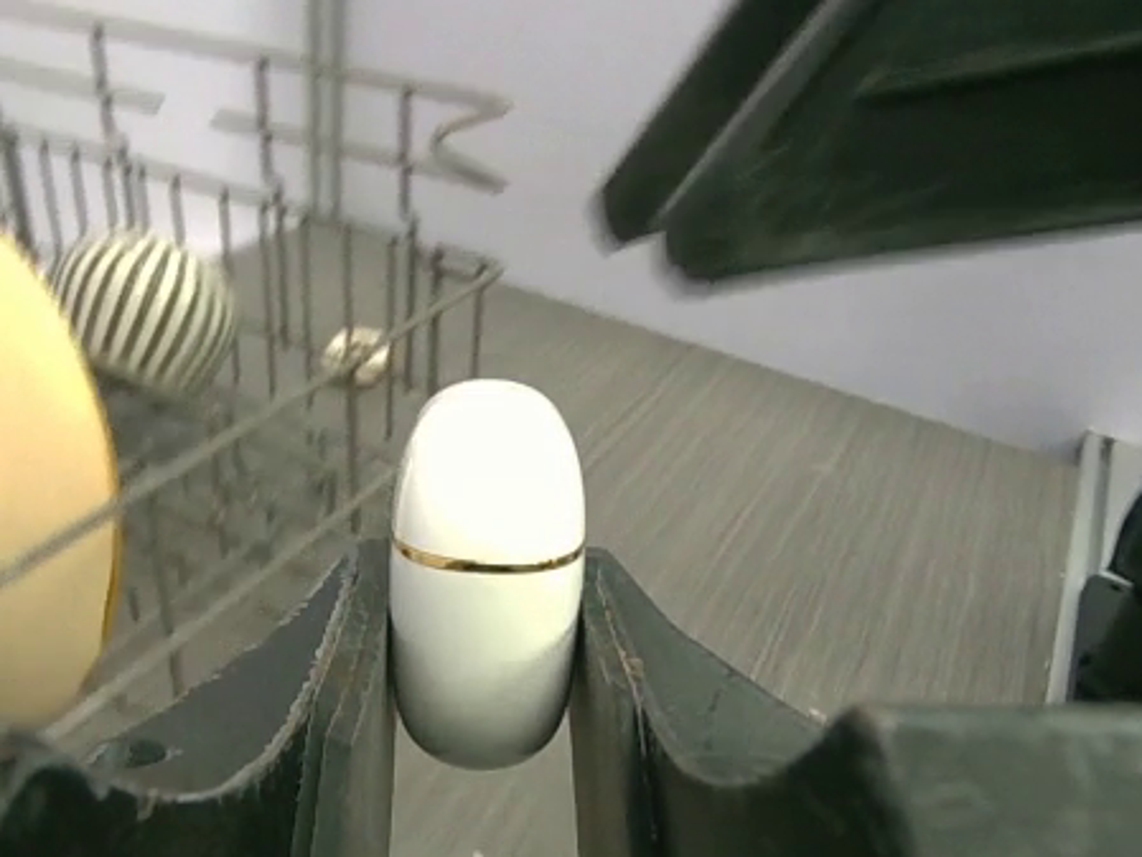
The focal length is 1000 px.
Operator: Tell me how wide the white case at (x=484, y=494) is. Tell me briefly.
Robot: Around 2.2 centimetres across.
Operator: distance from camera to the white case at (x=484, y=494)? Tell me briefly.
Robot: That's 11.1 centimetres.
Operator: What is the real-world size of the white case at (x=484, y=494) at its longest? Tell me briefly.
Robot: Approximately 4.7 centimetres.
